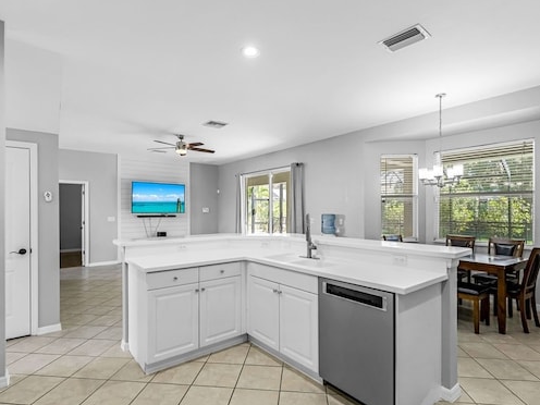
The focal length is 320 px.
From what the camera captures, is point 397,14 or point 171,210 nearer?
point 397,14

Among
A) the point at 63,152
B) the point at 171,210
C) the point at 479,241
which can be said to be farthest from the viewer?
the point at 171,210

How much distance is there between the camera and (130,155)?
788 cm

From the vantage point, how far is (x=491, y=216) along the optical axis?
4.93 metres

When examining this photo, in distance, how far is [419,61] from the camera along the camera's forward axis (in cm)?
297

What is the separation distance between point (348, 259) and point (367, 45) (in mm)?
1843

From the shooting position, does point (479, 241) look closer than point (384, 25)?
No

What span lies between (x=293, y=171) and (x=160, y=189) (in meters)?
3.68

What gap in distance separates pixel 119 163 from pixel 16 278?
16.2 feet

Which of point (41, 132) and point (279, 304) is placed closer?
point (279, 304)

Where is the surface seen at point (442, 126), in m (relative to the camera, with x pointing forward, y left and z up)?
(4.54, -2.45, 1.07)

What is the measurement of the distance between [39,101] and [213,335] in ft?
9.26

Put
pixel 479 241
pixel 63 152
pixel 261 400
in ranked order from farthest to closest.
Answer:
pixel 63 152
pixel 479 241
pixel 261 400

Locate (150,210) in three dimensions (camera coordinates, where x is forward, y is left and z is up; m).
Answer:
(8.06, 3.04, -0.22)

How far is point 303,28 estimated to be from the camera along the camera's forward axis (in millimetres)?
2420

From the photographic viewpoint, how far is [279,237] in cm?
360

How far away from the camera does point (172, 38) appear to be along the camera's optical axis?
254 cm

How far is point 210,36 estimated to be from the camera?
2.51 m

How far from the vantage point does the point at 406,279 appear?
6.87 feet

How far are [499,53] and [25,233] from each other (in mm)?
4952

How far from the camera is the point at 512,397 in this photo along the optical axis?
2283 mm

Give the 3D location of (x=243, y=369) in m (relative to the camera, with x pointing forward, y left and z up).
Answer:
(2.67, 0.23, -1.43)

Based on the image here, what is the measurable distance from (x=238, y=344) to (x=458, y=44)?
3355 mm
